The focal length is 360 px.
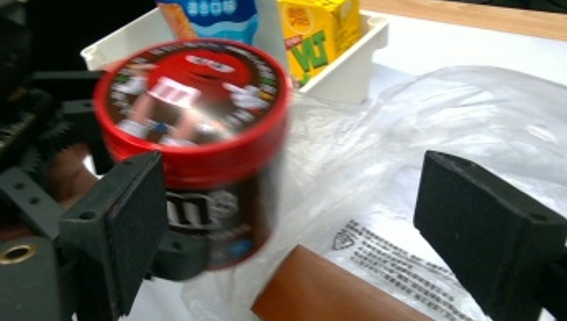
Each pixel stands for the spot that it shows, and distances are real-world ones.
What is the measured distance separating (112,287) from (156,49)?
0.308 ft

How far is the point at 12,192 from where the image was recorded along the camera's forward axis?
0.415ft

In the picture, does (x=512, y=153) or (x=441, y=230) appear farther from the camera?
(x=512, y=153)

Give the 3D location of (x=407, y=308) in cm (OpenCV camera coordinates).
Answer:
(6.0, 7.3, 17.9)

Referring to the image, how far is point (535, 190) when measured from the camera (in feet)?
0.885

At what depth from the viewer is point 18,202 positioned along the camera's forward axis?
124 mm

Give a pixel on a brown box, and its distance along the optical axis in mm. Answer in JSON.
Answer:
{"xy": [356, 313], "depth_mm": 182}

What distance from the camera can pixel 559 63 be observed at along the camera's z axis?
1.208ft

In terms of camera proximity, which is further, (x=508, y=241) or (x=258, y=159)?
(x=258, y=159)

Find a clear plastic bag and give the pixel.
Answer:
(485,117)

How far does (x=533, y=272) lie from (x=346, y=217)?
0.684 feet

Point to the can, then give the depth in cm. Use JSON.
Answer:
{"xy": [195, 141], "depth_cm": 10.3}

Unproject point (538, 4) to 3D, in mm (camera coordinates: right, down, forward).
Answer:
(1077, -665, 1573)

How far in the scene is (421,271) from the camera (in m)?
0.244

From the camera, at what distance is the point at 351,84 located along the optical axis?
330 millimetres

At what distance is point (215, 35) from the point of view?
1.265 feet

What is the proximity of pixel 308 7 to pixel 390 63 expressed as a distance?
5.73 inches

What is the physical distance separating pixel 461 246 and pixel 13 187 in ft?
0.494

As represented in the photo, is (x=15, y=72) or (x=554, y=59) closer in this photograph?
(x=15, y=72)

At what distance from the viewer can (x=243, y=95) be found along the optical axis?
0.116 m
